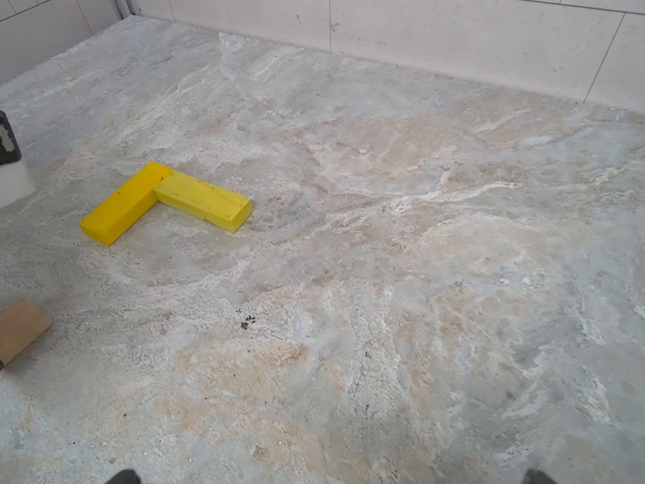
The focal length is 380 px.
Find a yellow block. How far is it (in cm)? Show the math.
Location: (118, 212)
Edge pixels: (91, 237), (168, 167)
Apparent size = sqrt((168 - 91)**2 + (237 - 167)**2) = 104 px
True size ~ 9.0 cm
Depth = focal length * true size / apparent size = 380 * 9.0 / 104 = 32.9 cm
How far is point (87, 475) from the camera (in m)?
0.222
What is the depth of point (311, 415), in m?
0.234
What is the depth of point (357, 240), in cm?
31.8
